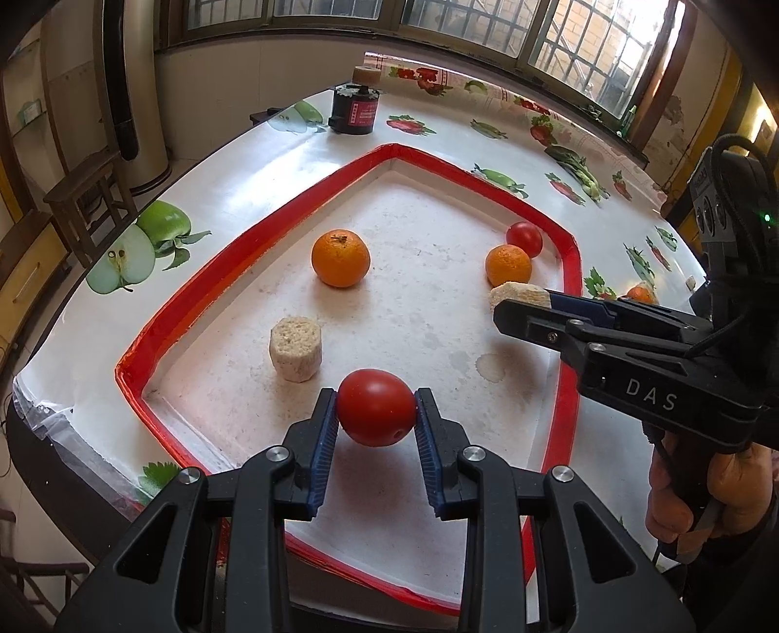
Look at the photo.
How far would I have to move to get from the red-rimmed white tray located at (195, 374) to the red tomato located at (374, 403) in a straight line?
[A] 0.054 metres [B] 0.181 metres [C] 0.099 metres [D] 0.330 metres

C

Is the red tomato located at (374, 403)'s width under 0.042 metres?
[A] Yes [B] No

A

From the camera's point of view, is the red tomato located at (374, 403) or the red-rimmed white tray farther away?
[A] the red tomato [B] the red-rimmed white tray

B

